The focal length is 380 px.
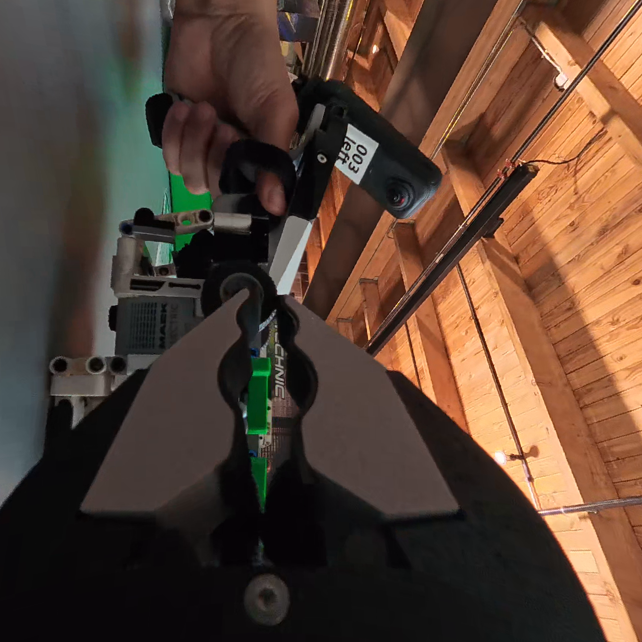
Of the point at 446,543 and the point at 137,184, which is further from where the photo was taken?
the point at 137,184

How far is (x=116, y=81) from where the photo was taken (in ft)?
0.703

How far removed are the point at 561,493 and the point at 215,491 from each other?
3.628 metres

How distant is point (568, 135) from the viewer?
3357 mm

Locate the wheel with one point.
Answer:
[236, 288]

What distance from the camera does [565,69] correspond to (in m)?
3.076

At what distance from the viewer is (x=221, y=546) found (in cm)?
12.2

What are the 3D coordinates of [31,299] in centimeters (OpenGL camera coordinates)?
(-10.5, 0.8, -12.4)

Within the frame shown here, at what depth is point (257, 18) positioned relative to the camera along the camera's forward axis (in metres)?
0.220

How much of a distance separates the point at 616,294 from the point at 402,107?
9.510 feet

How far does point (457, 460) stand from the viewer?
0.076m

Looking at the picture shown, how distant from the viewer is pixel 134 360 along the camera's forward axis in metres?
0.141

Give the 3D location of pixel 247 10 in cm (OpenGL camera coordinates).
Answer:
(-4.5, 17.4, -21.8)

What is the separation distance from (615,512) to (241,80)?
333.4 cm

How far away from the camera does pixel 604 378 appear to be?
288.8 centimetres

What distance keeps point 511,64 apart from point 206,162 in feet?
15.509
